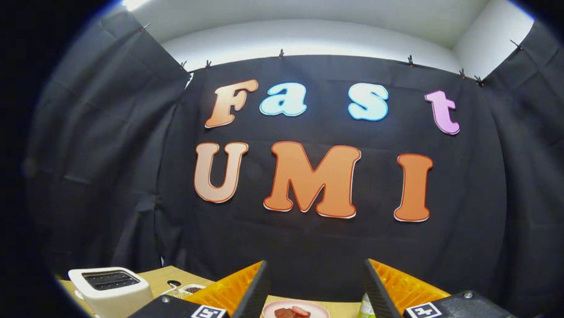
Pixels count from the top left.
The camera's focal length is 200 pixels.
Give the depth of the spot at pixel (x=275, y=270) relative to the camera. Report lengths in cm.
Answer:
roughly 69.3 centimetres
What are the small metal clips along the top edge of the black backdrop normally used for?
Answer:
Holding fabric in place
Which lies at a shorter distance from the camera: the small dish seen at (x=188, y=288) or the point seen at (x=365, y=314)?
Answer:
the point seen at (x=365, y=314)
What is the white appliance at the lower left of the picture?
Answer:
It is a toaster.
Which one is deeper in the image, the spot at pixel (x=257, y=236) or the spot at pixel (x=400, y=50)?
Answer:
the spot at pixel (x=400, y=50)
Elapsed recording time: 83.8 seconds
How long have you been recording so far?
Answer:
You gave the elapsed recording time as 83.8 seconds.
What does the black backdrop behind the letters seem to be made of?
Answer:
Fabric
